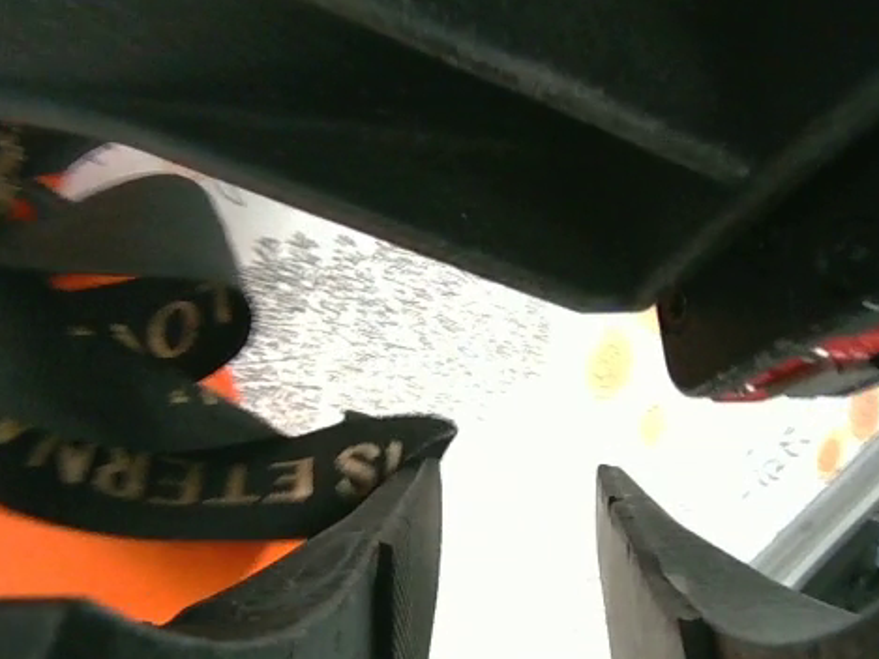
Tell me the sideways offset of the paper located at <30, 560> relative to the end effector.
left 0.084 meters
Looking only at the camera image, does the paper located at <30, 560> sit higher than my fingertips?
no
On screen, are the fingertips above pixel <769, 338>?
no
